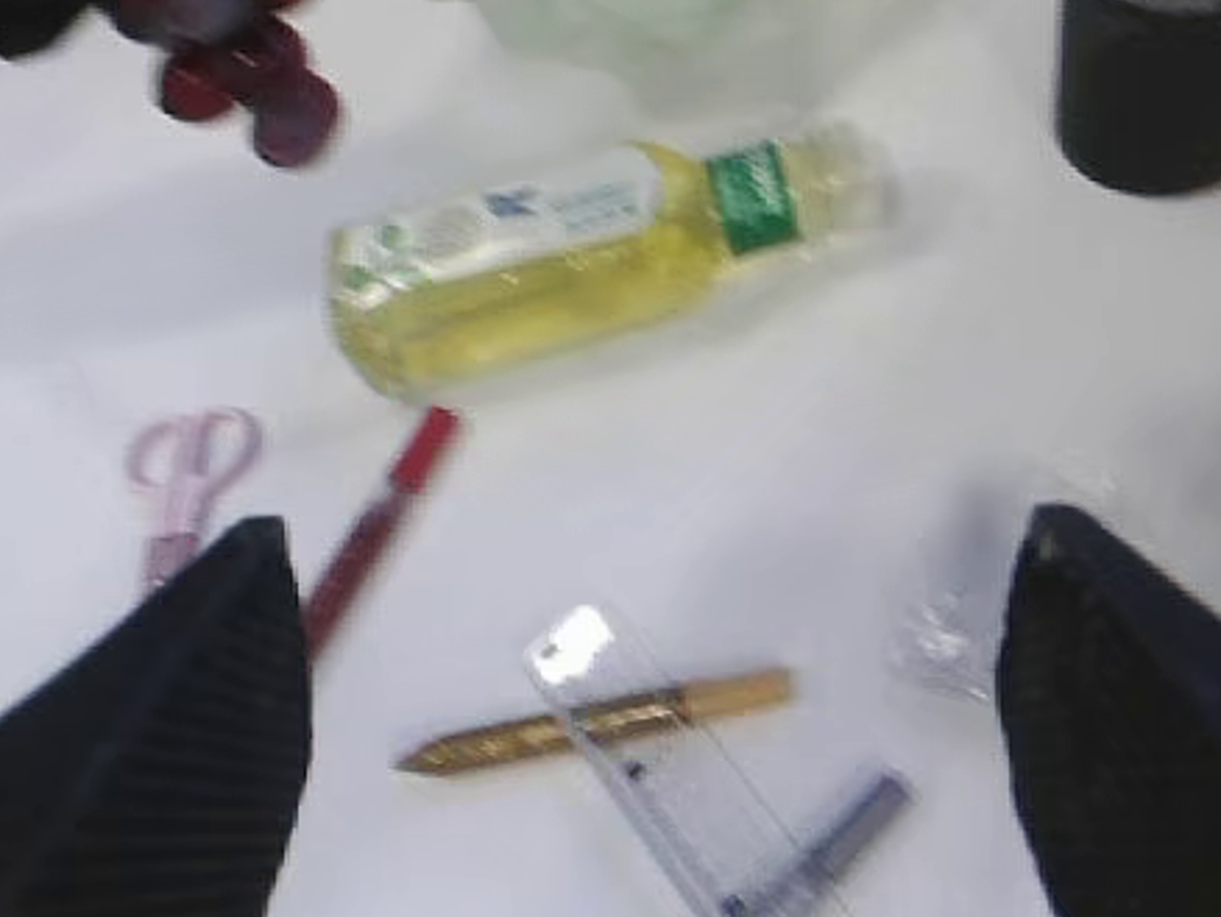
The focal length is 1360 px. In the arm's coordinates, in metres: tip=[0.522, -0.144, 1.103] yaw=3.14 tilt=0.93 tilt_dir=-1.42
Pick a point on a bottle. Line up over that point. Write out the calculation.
Bottle: pixel (492, 280)
Where the gripper would land: (858, 862)
Gap right in the picture ≈ -0.115 m
Gap up in the picture ≈ 0.198 m
Picture right, in the arm's axes = (cos(yaw), sin(yaw)) = (cos(3.14), sin(3.14)) = (-1.000, 0.002)
Picture up, in the arm's axes = (-sin(yaw), cos(yaw)) = (-0.002, -1.000)
Move = gap right × picture right + gap up × picture up = -0.115 × (-1.000, 0.002) + 0.198 × (-0.002, -1.000) = (0.115, -0.198) m
New position = tip + move = (0.522, -0.144) + (0.115, -0.198) = (0.637, -0.342) m
Distance to move = √(0.115² + (-0.198)²) = 0.229 m
Lined up before the move (within 0.02 m)? 0.229 ≥ 0.02, so no
